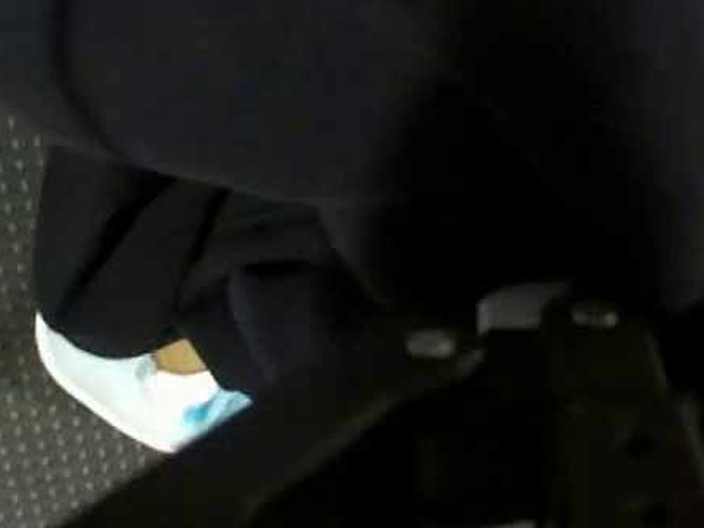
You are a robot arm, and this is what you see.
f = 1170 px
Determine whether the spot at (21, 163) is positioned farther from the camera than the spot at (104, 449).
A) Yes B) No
B)
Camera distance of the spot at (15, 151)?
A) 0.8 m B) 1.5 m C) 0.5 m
B)
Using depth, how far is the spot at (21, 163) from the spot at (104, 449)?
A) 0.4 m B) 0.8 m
A)
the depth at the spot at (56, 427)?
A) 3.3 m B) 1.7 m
B)
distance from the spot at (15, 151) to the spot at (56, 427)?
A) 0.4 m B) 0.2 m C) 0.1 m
A)
